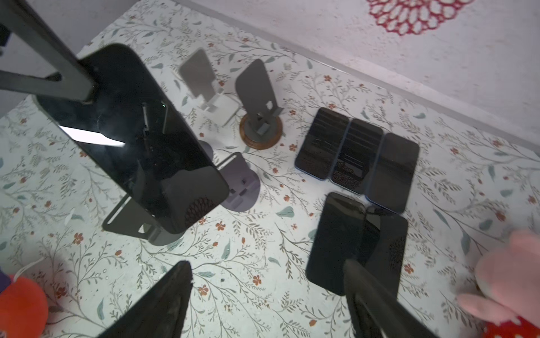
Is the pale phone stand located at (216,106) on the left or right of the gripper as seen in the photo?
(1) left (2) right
(1) left
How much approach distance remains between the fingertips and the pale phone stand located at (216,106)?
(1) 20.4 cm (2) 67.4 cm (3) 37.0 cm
(3) 37.0 cm
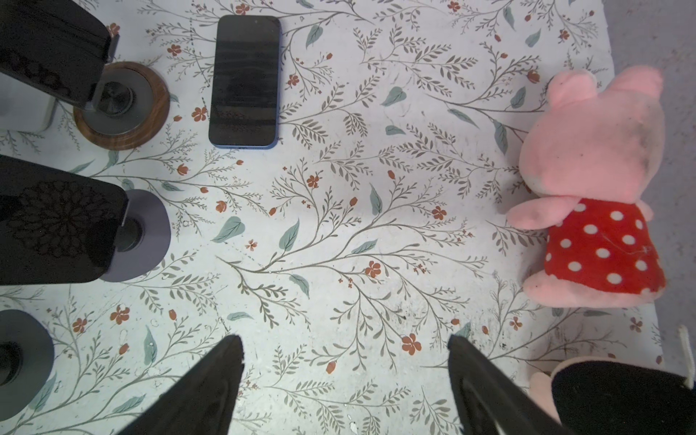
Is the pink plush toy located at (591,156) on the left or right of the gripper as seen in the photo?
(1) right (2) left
(1) right
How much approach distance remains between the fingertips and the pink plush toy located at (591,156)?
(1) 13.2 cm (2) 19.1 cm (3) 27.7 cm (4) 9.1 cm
(1) 13.2 cm
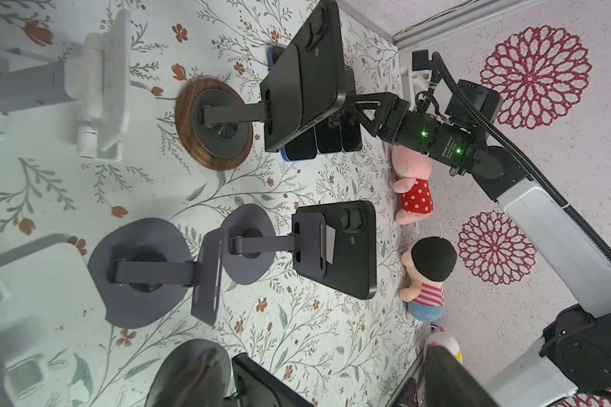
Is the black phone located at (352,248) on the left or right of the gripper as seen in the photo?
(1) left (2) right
(2) right
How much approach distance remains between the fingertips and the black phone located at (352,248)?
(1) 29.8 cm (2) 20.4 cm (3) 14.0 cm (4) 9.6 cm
(3) 14.0 cm
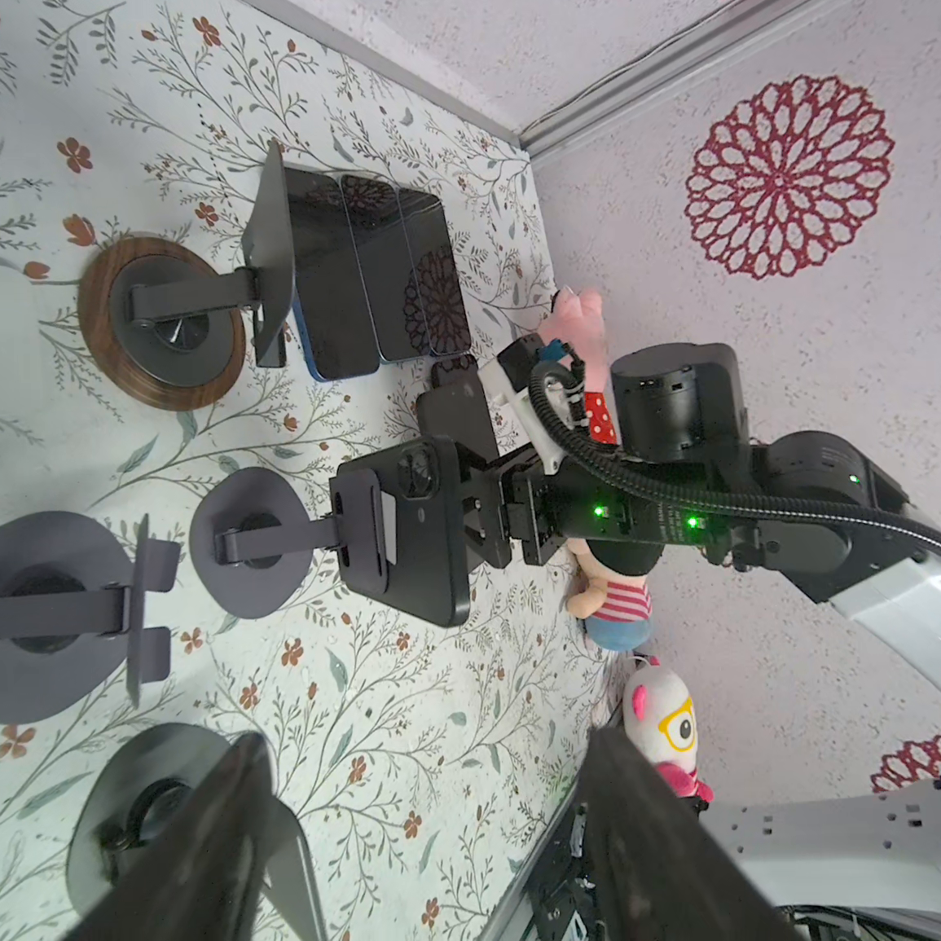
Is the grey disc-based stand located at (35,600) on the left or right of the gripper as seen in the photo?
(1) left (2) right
(1) left
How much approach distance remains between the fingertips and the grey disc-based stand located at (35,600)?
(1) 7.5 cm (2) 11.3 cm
(2) 11.3 cm
